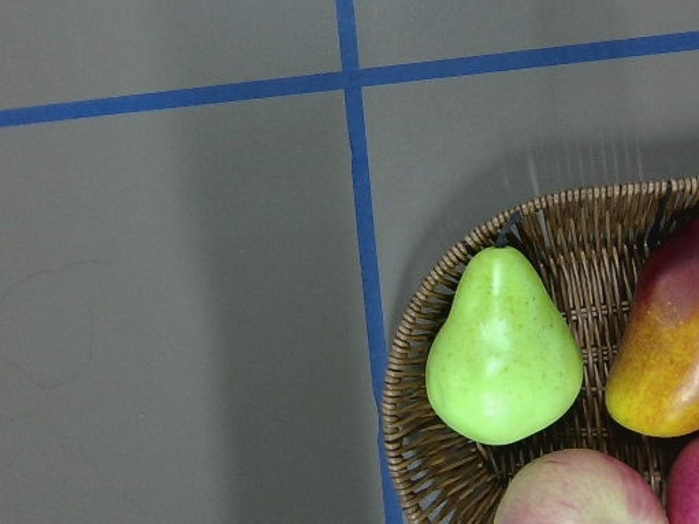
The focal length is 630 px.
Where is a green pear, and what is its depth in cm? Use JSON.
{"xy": [505, 360], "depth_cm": 28.6}
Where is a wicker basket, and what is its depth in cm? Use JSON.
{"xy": [587, 240], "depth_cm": 33.8}
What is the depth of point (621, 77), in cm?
34.9
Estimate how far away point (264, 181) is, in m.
0.366
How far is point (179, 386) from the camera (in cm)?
37.4
